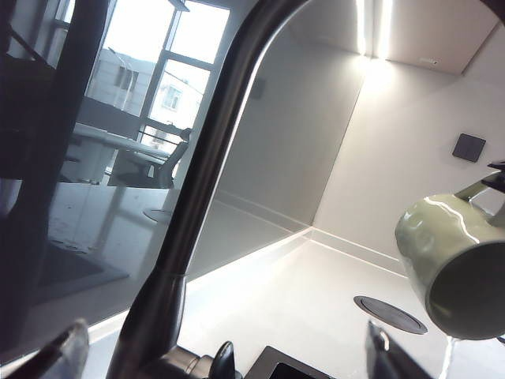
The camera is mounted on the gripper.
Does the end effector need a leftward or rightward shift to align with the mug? Right
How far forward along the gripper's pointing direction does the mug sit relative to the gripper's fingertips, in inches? 6.2 inches
